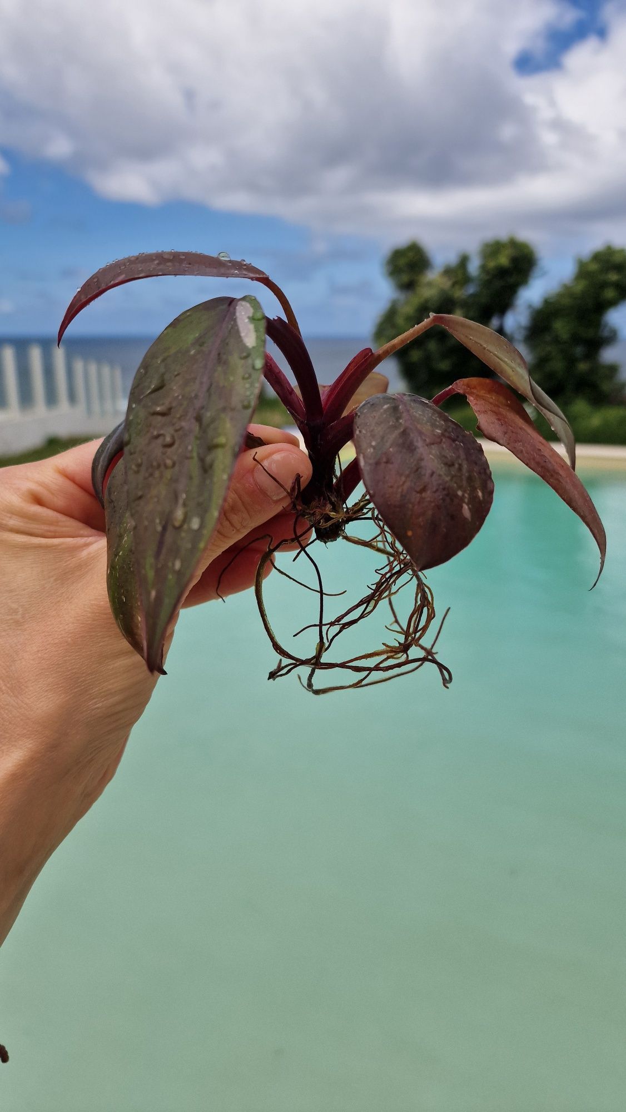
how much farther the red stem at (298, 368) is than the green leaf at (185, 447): 9.1 centimeters
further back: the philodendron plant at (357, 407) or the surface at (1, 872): the surface at (1, 872)
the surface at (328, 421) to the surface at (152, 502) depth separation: 10.7 centimeters
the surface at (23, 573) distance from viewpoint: 43.8 centimeters
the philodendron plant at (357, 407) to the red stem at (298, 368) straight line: 5.2 centimeters
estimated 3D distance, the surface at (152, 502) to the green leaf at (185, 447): 1.6 centimeters
